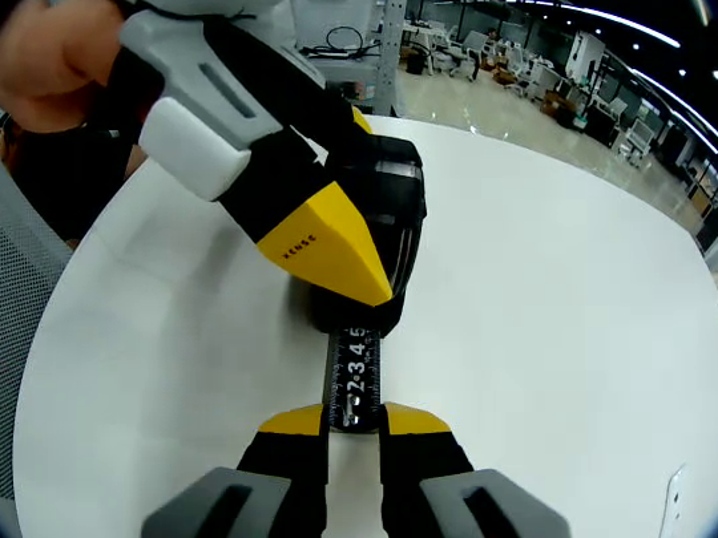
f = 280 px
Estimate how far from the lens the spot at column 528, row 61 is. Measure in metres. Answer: 3.174 m
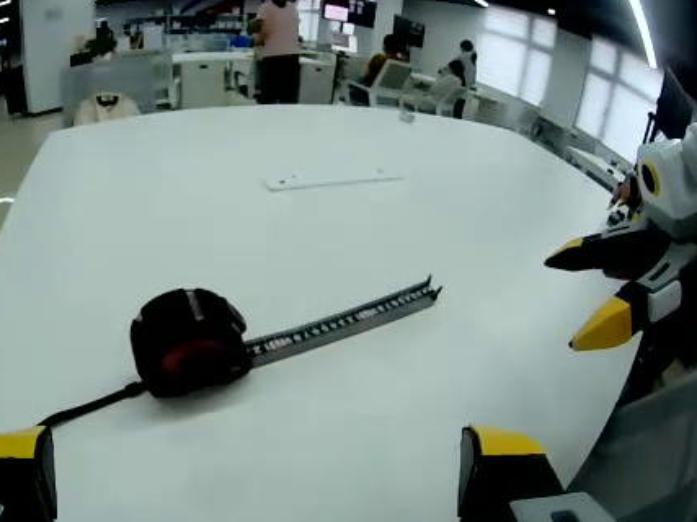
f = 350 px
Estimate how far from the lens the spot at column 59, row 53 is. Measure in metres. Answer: 3.108 m
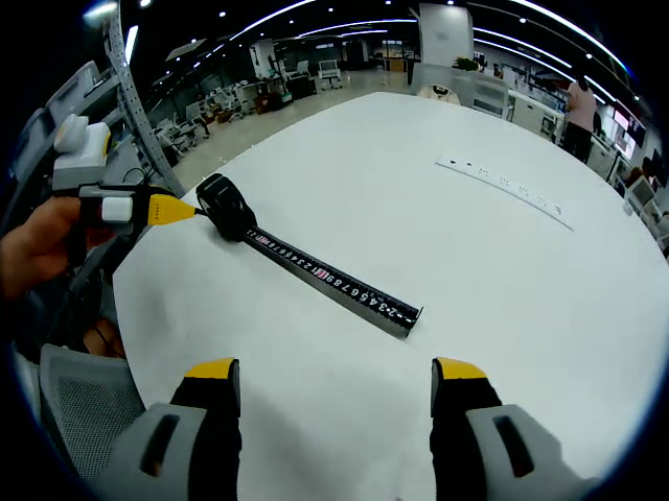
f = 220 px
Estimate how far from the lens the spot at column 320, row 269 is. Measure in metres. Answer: 0.223 m
